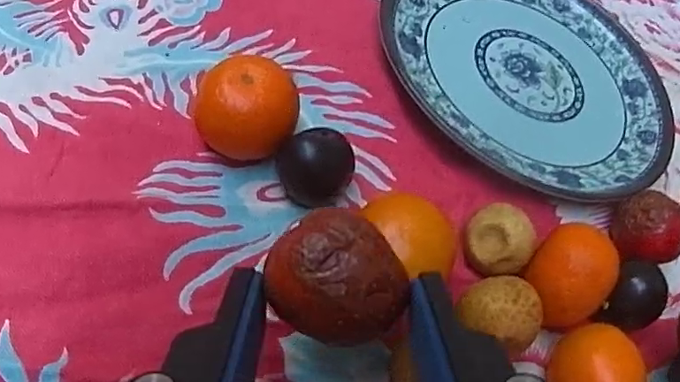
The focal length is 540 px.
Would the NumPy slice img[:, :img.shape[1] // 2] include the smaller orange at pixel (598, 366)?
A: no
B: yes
A
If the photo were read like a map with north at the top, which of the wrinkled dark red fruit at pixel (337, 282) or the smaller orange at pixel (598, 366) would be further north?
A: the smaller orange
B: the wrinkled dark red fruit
B
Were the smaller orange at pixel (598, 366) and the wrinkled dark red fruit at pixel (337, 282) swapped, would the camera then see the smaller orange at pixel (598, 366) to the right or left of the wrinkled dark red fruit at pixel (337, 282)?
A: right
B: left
B
